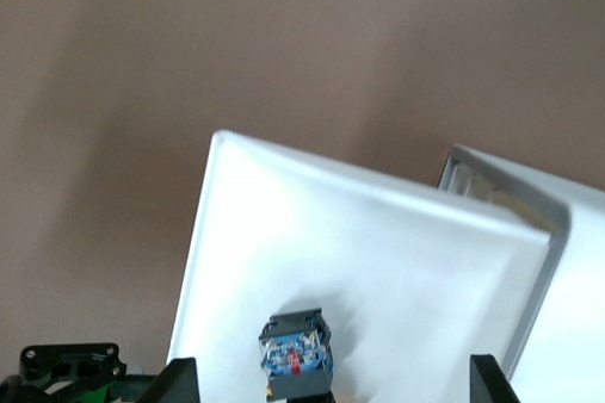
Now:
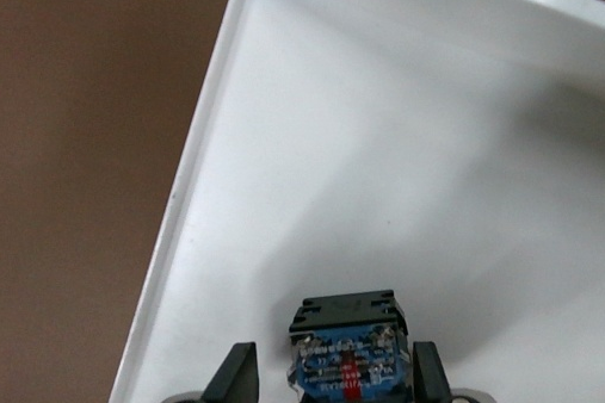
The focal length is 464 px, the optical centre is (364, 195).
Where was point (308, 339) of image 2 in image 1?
[269, 342]
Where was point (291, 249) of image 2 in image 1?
[258, 290]
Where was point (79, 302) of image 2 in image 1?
[120, 310]
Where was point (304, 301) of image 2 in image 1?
[271, 317]
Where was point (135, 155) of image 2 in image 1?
[150, 199]
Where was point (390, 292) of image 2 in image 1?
[319, 309]
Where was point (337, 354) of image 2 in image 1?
[285, 349]
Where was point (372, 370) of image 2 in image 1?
[305, 357]
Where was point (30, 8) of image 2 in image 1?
[59, 95]
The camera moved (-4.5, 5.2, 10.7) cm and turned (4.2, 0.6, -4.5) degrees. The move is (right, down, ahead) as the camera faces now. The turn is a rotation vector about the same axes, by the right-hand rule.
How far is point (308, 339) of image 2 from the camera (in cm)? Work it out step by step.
In image 1: (269, 342)
Lens distortion: small
Without the rotation = (269, 342) rotated by (-4.2, -0.6, 4.5) degrees = (248, 372)
Parallax in x = 248 - 308 = -60 px
Pixels from centre = 248 - 364 = -116 px
Depth = (focal length * move right - pixels from centre * move ahead) / parallax = (464 * (-4.5) - (-116) * 10.7) / (-60) = (-2088 - (-1241.2)) / (-60) = -846.8 / (-60) = 14.1 cm
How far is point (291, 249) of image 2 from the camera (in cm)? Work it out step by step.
In image 1: (258, 290)
Lens distortion: small
Without the rotation = (258, 290) rotated by (-4.2, -0.6, 4.5) degrees = (242, 317)
Parallax in y = 317 - 249 = 68 px
Pixels from centre = 317 - 195 = 122 px
Depth = (focal length * move down - pixels from centre * move ahead) / parallax = (464 * 5.2 - 122 * 10.7) / 68 = (2412.8 - 1305.4) / 68 = 1107.4 / 68 = 16.3 cm
